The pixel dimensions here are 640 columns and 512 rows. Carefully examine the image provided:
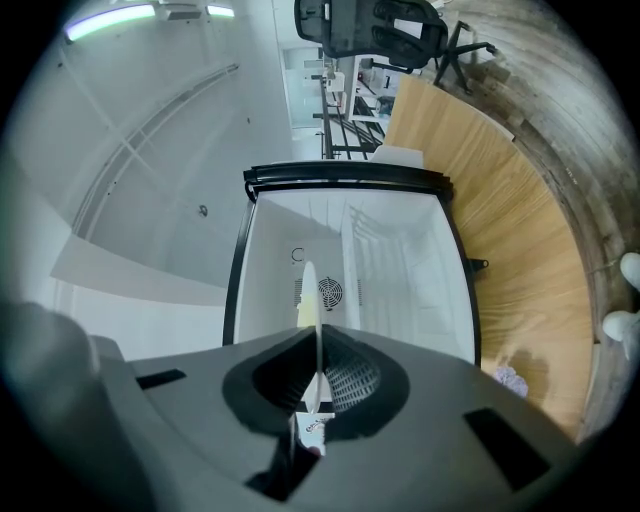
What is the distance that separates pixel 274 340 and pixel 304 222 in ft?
1.125

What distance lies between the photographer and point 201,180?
7.256ft

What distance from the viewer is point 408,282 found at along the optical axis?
16.25 inches

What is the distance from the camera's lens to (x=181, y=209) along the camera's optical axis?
6.136 ft

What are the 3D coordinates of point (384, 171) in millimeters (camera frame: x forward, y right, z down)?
(271, 132, -168)

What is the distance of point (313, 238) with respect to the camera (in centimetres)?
47.1

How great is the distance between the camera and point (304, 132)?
434.7cm

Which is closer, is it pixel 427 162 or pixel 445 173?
pixel 445 173

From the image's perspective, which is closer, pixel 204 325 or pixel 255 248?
pixel 255 248

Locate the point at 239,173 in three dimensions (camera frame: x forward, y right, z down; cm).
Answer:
(335.5, -207.0, -207.9)

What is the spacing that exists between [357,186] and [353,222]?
0.114 meters

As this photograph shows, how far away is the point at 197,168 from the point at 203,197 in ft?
1.816

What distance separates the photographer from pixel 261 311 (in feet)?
0.933

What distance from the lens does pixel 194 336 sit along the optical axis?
205.0cm

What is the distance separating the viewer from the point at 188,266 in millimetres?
2051

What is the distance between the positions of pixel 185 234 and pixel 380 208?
2.878 meters

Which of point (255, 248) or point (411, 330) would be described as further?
point (411, 330)

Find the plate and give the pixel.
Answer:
(311, 300)
